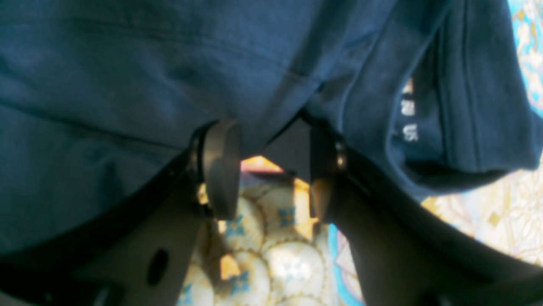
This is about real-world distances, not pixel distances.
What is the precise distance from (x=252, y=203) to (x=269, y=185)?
12mm

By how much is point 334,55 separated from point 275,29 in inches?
1.23

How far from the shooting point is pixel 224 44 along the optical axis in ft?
0.35

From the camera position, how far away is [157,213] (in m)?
0.06

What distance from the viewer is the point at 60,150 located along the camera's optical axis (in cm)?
10.9

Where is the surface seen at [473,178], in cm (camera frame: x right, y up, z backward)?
(10.3, -1.3, -11.8)

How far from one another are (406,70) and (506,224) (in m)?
0.11

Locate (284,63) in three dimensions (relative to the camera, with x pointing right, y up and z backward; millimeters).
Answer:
(6, 44, -114)

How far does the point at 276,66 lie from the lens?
0.11m

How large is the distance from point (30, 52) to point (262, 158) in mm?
116

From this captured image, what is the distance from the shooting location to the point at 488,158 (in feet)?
0.38

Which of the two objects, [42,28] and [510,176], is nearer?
[42,28]

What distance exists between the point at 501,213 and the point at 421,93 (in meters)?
0.09

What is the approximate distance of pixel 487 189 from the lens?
0.427ft

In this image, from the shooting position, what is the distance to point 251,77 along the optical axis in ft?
0.36

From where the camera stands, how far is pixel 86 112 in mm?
107

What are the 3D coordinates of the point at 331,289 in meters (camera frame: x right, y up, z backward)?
(0.030, -0.067, -0.115)

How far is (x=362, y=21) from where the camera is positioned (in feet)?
0.37

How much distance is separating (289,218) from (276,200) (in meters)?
0.01
